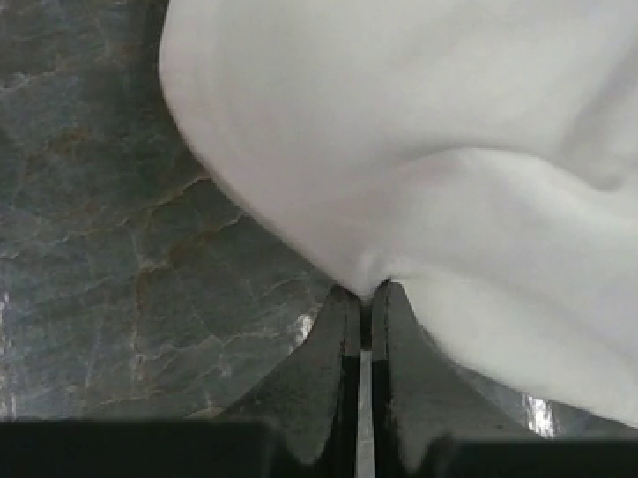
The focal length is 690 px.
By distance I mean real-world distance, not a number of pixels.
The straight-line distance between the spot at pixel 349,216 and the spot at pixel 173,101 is 8 cm.
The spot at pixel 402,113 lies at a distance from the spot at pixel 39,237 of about 15 cm.
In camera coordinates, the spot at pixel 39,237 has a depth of 26 cm.
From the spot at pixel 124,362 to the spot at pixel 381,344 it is 19 cm.
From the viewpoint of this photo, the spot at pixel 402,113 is 30 cm away.
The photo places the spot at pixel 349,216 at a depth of 29 cm.
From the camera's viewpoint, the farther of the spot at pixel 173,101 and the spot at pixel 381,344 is the spot at pixel 173,101.
